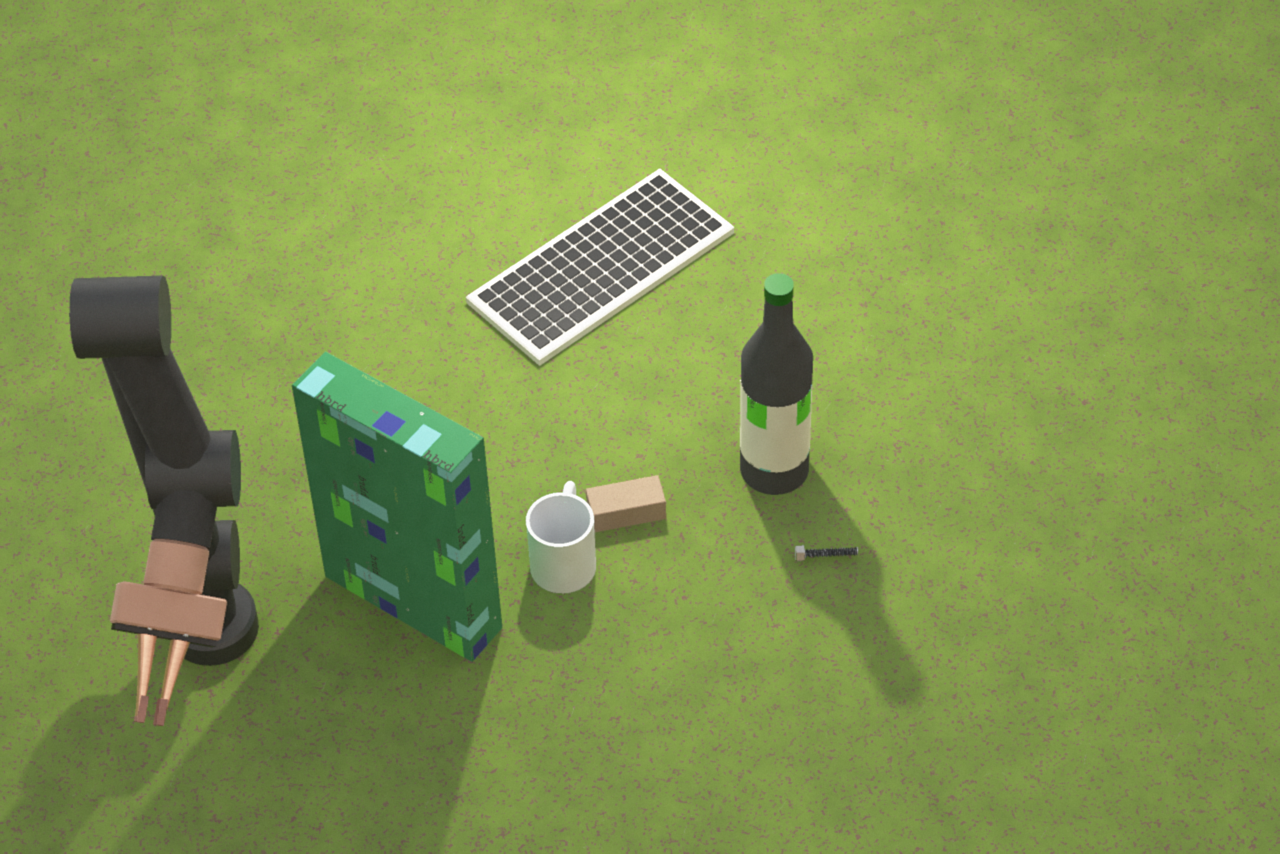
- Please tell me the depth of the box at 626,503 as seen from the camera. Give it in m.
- It's 3.13 m away.
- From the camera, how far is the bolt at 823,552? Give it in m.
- 3.11 m.
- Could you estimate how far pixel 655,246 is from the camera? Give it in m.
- Its depth is about 3.39 m.
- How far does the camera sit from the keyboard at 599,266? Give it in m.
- Maybe 3.38 m.
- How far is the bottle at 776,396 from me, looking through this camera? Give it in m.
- Depth: 3.05 m.
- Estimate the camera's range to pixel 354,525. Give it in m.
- Somewhere near 3.00 m.
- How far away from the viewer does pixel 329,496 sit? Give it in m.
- The camera is 2.99 m from pixel 329,496.
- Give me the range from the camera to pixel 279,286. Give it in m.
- I'd say 3.39 m.
